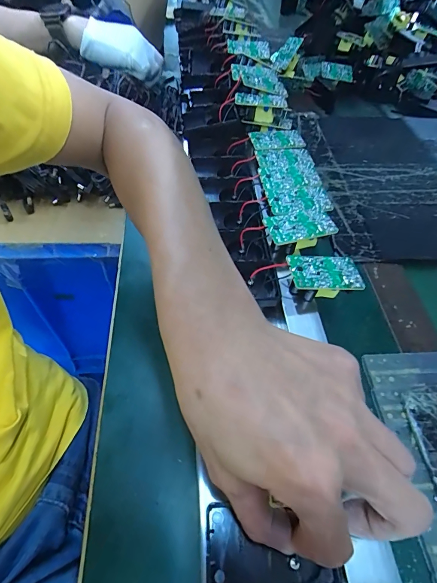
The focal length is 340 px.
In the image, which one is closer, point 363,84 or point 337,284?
point 337,284

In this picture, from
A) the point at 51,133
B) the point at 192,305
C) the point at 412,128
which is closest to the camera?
the point at 192,305

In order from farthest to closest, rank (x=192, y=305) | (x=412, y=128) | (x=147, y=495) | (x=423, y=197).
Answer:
(x=412, y=128) > (x=423, y=197) > (x=147, y=495) > (x=192, y=305)

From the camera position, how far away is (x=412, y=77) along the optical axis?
0.667 metres

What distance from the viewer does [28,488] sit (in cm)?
34.4

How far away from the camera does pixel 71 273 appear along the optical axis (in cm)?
49.3

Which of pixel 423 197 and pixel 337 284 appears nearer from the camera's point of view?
pixel 337 284

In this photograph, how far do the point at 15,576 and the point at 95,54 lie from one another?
27.16 inches

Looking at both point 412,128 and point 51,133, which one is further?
point 412,128

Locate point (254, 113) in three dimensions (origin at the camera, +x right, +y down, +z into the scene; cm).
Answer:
(4.5, -22.4, 43.1)

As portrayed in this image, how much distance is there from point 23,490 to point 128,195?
1.009 ft

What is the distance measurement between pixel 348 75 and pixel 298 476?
0.746m

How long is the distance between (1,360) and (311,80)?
0.701 meters

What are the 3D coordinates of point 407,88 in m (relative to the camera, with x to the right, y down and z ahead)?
(0.378, -0.408, 0.685)

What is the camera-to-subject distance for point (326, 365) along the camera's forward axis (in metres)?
0.176

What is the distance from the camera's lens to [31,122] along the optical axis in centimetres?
23.6

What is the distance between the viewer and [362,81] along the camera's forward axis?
2.232ft

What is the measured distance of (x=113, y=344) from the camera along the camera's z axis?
355mm

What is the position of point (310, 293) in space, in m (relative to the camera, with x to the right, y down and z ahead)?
(0.079, 0.002, 0.294)

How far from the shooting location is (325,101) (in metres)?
0.662

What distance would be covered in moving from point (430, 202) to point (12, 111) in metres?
0.508

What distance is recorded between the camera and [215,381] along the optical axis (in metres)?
0.166

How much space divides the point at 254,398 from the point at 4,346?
12.05 inches
